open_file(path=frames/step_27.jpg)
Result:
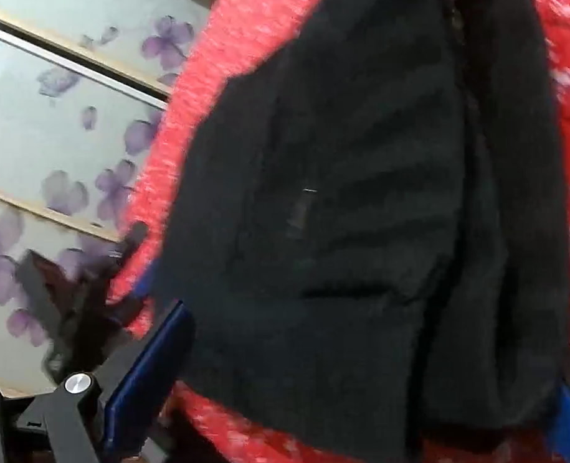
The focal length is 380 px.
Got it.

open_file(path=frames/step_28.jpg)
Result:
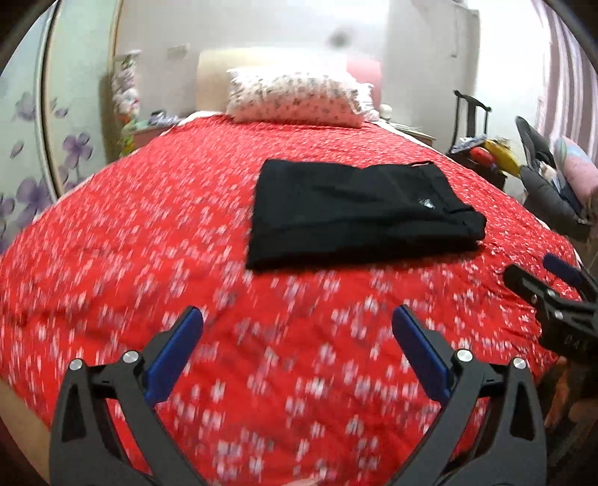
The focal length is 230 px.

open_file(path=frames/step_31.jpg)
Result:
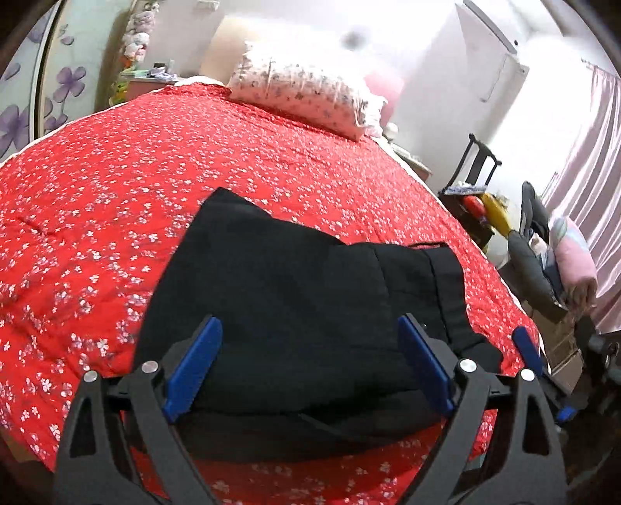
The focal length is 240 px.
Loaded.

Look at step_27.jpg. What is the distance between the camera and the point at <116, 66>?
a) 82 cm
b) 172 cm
b)
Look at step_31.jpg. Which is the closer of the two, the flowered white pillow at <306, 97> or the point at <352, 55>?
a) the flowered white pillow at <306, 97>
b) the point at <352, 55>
a)
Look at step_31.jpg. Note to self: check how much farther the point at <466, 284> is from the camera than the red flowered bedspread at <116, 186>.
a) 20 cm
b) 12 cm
a)
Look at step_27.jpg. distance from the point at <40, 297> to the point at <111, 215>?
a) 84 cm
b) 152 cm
b)
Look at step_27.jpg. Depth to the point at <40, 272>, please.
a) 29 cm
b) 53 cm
a)
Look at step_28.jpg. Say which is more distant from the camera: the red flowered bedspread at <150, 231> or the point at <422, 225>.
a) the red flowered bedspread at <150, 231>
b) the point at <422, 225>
a)
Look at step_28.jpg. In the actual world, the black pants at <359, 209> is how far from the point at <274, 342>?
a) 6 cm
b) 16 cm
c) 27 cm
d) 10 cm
b)
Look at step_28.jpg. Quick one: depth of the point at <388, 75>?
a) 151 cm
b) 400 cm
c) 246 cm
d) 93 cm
a)
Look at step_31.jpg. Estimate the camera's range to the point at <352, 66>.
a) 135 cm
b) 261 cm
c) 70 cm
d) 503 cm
a)
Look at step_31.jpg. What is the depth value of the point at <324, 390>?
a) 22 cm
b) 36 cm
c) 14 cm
c)
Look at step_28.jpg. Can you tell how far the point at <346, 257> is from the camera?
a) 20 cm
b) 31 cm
a)
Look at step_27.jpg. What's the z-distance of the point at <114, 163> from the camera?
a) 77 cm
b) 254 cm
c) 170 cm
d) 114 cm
c)
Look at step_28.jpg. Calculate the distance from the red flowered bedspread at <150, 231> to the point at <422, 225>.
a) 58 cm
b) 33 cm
b)
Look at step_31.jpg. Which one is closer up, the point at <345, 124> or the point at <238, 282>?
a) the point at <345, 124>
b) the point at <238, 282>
b)
